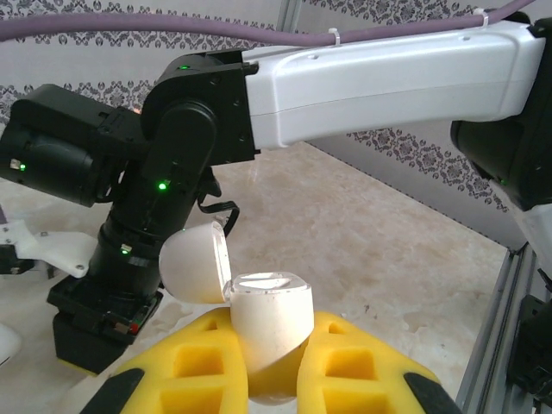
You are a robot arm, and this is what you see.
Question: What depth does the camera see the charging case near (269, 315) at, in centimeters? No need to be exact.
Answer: 7

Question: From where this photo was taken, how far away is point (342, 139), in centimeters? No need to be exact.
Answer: 90

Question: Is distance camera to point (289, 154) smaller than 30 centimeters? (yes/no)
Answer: No.

